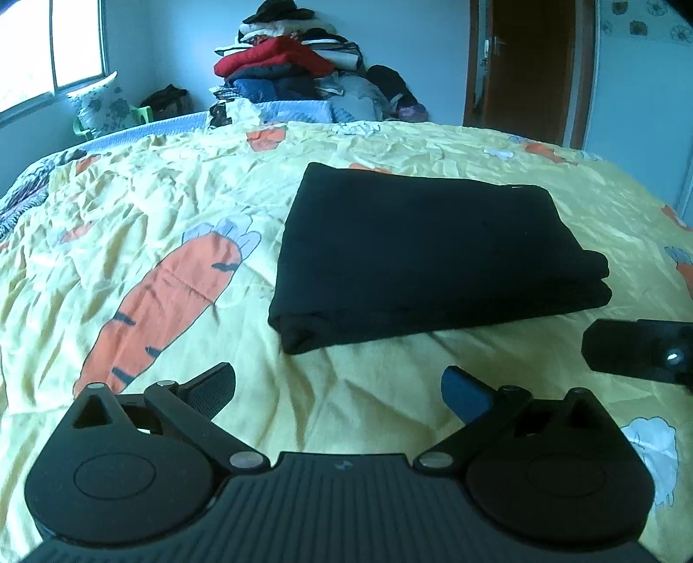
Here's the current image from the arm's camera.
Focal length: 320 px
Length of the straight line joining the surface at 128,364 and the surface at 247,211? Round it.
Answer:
The distance of the surface at 128,364 from the surface at 247,211 is about 0.20 meters.
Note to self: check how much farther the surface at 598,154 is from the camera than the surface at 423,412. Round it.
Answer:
The range offset of the surface at 598,154 beyond the surface at 423,412 is 0.85 meters.
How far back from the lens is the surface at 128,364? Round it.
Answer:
The surface at 128,364 appears at a camera distance of 0.18 meters.
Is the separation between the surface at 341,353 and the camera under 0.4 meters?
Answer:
Yes.
